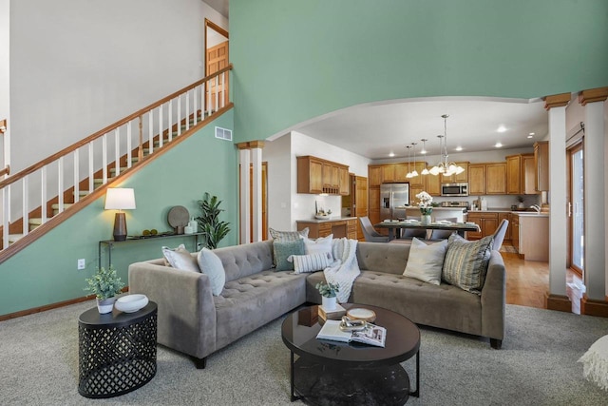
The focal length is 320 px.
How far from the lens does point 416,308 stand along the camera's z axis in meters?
2.97

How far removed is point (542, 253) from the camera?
6.40 m

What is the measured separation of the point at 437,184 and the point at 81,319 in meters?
9.74

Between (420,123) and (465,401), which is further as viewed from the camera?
(420,123)

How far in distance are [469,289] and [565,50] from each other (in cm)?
296

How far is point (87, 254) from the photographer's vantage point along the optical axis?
13.5ft

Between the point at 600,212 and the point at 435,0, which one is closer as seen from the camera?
the point at 600,212

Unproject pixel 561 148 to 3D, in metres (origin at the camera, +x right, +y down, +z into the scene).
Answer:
(2.90, -0.61, 3.55)

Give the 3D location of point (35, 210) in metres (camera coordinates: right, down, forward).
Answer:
(-3.78, 0.11, 4.45)

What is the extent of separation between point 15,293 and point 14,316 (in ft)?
0.80

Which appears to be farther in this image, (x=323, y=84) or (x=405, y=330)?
(x=323, y=84)

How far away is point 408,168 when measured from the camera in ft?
33.8

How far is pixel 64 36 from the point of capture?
15.7ft

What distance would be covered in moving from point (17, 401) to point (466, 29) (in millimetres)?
5530

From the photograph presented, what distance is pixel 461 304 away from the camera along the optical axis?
2.77 meters

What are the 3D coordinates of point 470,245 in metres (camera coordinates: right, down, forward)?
(1.61, 0.41, 3.06)

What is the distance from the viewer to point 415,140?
797cm

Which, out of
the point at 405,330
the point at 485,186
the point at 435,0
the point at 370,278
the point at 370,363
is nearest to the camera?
the point at 370,363

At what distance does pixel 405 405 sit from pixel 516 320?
2.07 m

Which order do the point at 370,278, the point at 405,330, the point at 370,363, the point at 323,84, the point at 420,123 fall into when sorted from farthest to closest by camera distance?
1. the point at 420,123
2. the point at 323,84
3. the point at 370,278
4. the point at 405,330
5. the point at 370,363

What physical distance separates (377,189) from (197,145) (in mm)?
6964

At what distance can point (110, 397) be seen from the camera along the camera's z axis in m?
2.01

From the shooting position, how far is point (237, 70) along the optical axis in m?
6.08
